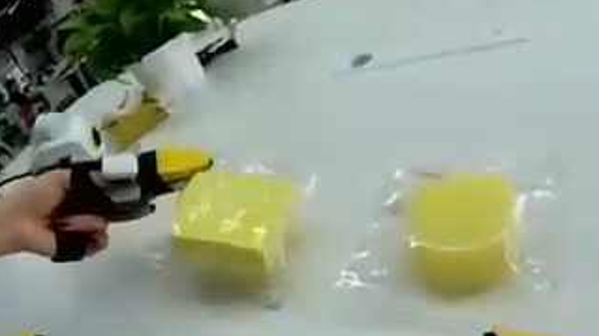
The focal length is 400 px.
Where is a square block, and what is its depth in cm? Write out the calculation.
Position in the image: (233, 226)
Opposite edges: (175, 213), (290, 233)
Apparent size = √((290 - 175)² + (233 - 213)²) = 117 px
True size ≈ 9.3 cm
Depth = focal length × true size / apparent size = 400 × 9.3 / 117 = 31.8 cm
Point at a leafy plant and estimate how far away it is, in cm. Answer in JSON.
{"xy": [141, 4], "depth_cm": 73.7}
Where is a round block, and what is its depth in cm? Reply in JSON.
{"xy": [460, 231], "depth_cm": 21.9}
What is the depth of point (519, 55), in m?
0.39
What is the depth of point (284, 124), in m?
0.53
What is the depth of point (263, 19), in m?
1.17
